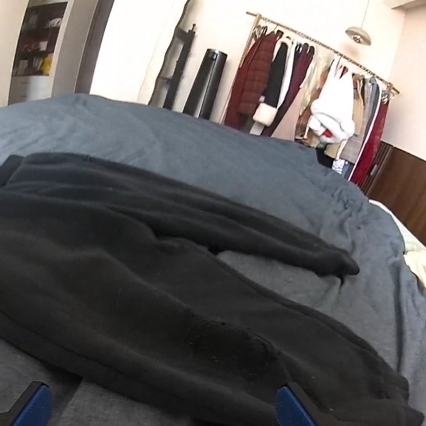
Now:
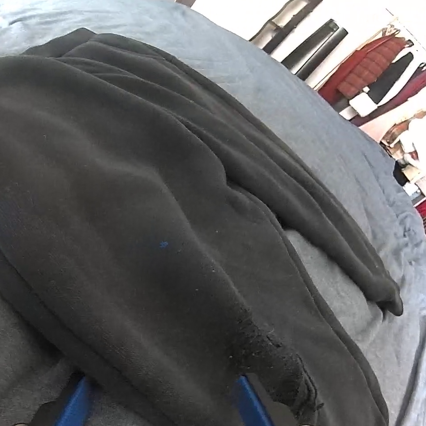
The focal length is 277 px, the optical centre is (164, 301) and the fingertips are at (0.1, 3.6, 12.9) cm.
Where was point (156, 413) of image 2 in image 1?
[150, 394]
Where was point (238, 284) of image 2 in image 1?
[182, 298]
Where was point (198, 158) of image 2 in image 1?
[128, 229]
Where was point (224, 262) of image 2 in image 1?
[168, 288]
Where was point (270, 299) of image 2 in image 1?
[214, 300]
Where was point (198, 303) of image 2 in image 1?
[152, 316]
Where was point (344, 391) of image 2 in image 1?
[310, 342]
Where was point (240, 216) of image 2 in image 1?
[173, 256]
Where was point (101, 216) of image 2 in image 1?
[75, 286]
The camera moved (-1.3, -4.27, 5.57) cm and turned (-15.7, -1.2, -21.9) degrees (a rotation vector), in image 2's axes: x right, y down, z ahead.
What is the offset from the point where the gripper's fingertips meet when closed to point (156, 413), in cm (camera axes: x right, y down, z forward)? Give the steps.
Match in image 1: (150, 394)
Lens distortion: small
Corrected for the turn = (150, 394) rotated by (15.7, 1.2, 21.9) degrees = (138, 306)
Disparity in y = 306 − 413 = -107 px
Pixels from centre = 306 − 301 = 5 px
Depth = (focal length × move down − pixels from centre × move ahead) ÷ disparity = (277 × (-4.27) − 5 × 5.57) ÷ (-107) = (-1182.79 − 27.85) ÷ (-107) = -1210.64 ÷ (-107) = 11.3 cm
Right of the camera ≈ -0.4 cm
Down from the camera ≈ 4.9 cm
Offset = (right, down, depth) − fingertips = (-0.4, 4.9, 11.3) − (0.1, 3.6, 12.9) = (-0.5, 1.3, -1.6) cm
Between the fingers? yes
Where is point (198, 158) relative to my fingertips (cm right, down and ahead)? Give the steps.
Match in image 1: (128, 229)
Lens distortion: too large to triangulate
Depth by eye ≈ 16.5 cm
Right of the camera ≈ 2.3 cm
Down from the camera ≈ -9.4 cm
Offset = (right, down, depth) − fingertips = (2.3, -9.4, 16.5) − (0.1, 3.6, 12.9) = (2.2, -13.0, 3.6) cm
Between the fingers? no
